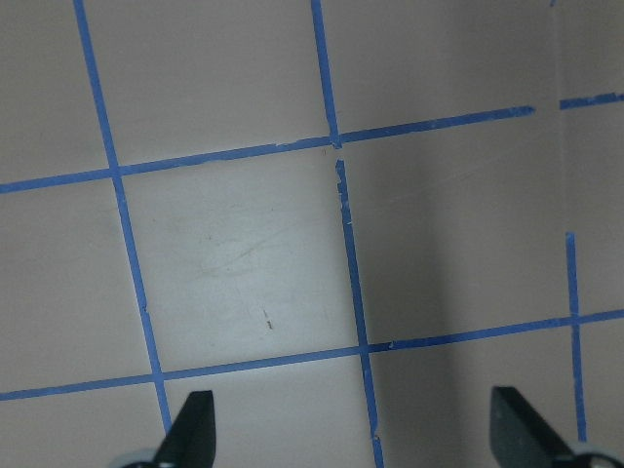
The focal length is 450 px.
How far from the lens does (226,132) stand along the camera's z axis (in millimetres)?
474

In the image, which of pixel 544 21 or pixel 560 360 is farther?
pixel 560 360

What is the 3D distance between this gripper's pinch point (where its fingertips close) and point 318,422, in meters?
0.41

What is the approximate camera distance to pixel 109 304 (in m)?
0.51

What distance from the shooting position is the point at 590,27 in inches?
17.95

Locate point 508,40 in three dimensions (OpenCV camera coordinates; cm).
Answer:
(19.6, -19.6, 45.8)

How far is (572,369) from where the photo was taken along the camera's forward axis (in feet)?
1.70

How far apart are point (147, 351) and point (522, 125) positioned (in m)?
0.48

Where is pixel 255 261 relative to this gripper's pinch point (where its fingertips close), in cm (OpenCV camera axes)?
(-7.9, -2.7, 33.8)

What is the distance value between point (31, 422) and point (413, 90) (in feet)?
1.90

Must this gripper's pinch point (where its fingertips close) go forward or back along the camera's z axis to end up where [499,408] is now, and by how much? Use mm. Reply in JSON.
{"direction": "back", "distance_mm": 23}

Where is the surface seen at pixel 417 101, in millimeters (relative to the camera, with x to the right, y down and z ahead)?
(105, -137, 469)

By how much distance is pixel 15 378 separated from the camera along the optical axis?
1.717 ft

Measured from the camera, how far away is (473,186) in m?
0.48

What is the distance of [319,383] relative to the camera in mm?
522

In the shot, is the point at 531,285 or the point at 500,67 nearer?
the point at 500,67

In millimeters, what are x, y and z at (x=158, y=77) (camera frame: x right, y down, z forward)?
(-163, -161, 465)

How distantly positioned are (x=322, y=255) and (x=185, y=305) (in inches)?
6.45

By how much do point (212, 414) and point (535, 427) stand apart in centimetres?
9.4

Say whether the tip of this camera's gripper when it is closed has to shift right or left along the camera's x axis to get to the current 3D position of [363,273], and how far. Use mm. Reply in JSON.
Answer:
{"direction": "right", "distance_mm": 40}

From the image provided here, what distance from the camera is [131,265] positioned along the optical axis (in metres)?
0.50

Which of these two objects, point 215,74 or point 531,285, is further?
point 531,285

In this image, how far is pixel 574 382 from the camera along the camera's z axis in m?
0.52

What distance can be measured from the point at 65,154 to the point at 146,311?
19.0cm

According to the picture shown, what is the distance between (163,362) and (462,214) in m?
0.38
